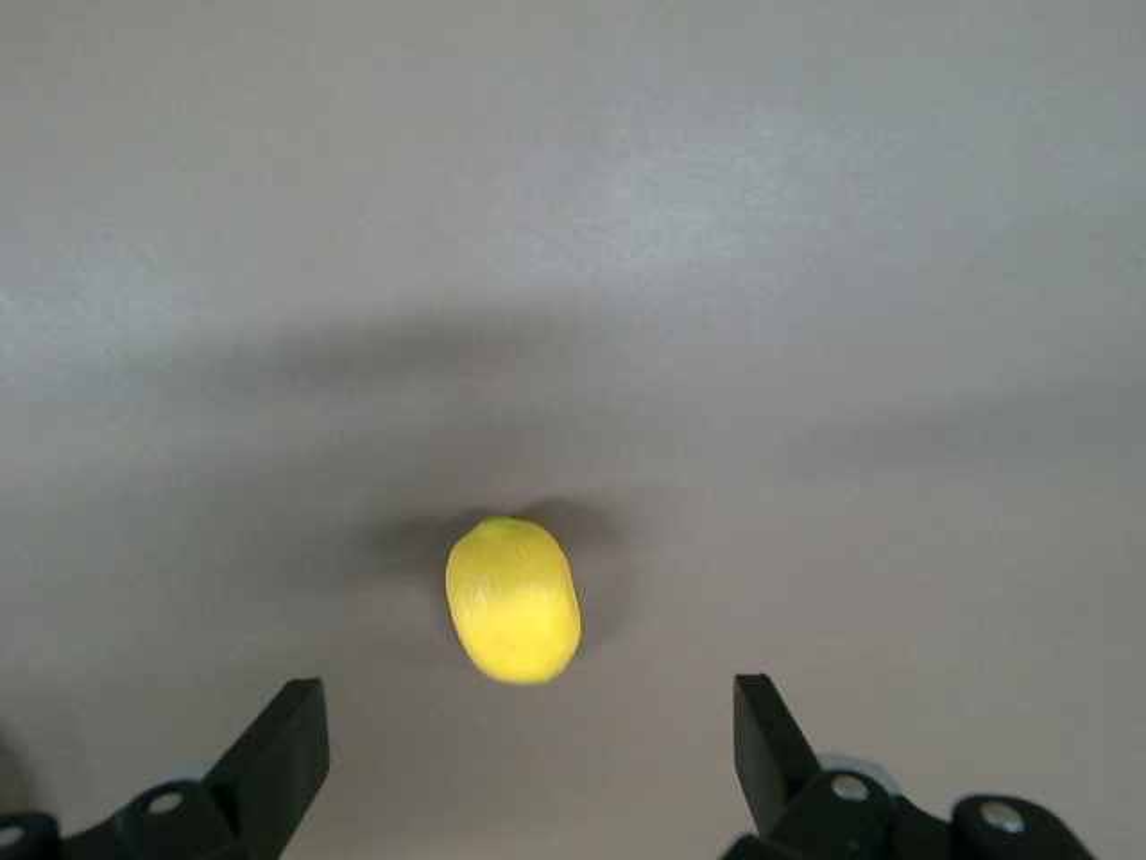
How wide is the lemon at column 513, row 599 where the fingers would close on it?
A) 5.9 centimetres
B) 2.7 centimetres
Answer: A
